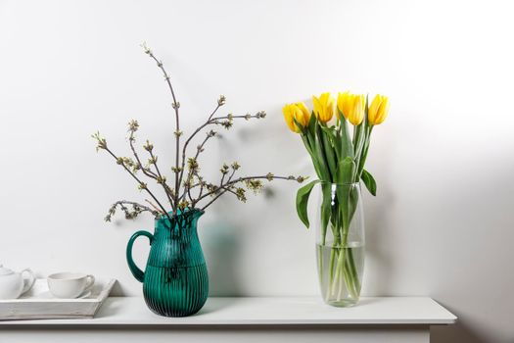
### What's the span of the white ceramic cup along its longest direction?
That's around 0.10 m.

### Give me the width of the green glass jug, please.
That'd be about 0.16 m.

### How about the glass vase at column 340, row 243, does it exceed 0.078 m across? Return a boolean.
true

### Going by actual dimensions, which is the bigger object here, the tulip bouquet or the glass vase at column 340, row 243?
The tulip bouquet is bigger in reality.

